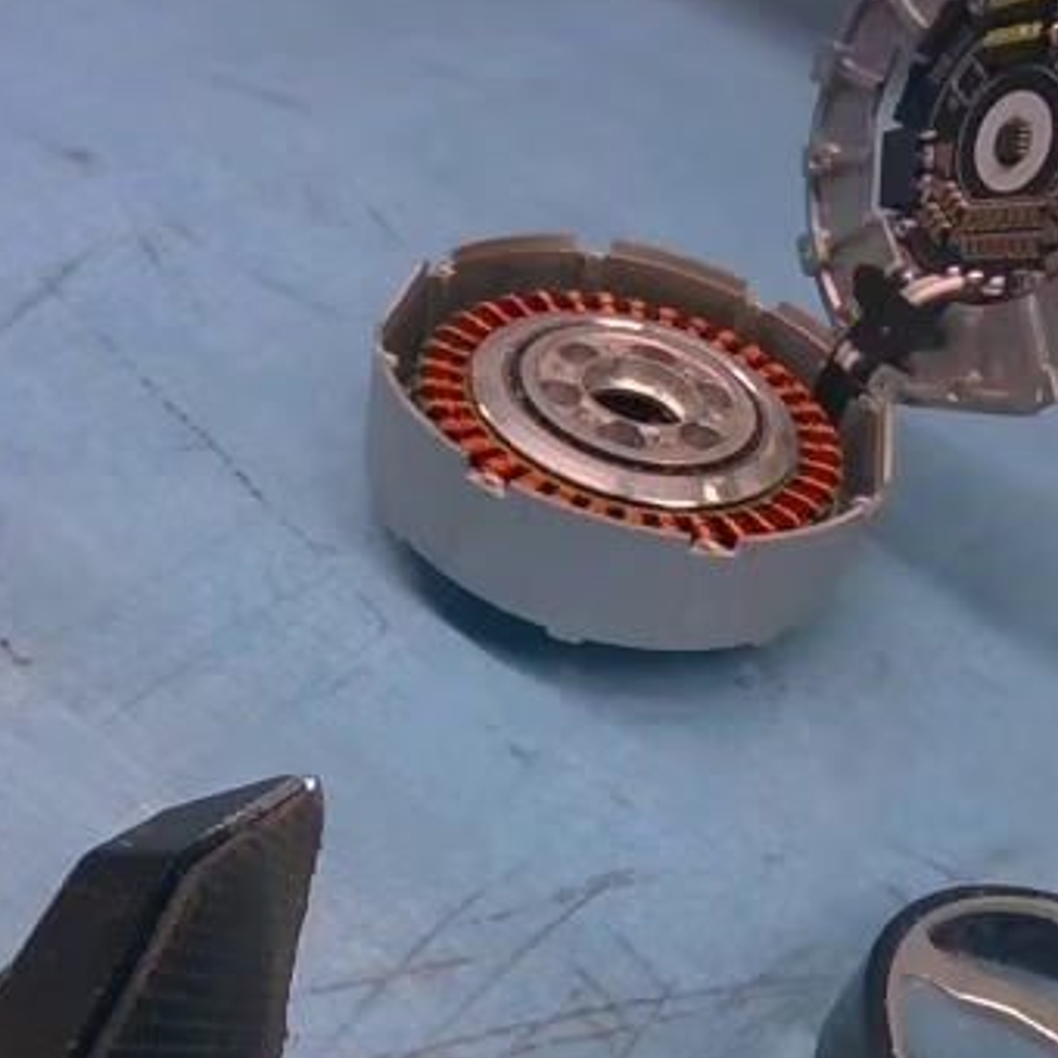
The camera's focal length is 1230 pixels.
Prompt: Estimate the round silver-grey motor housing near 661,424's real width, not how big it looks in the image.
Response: 94 millimeters

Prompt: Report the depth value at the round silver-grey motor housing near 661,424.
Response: 224 millimeters

